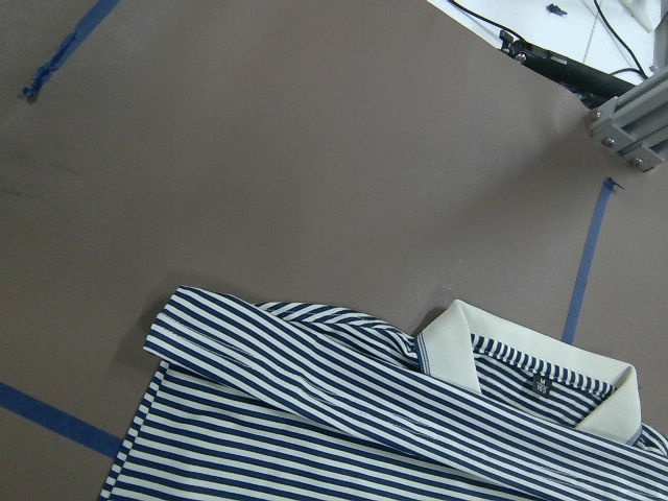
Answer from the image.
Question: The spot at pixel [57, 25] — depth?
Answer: 305 millimeters.

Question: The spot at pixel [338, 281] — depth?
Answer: 320 millimeters.

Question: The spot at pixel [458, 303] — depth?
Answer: 328 millimeters.

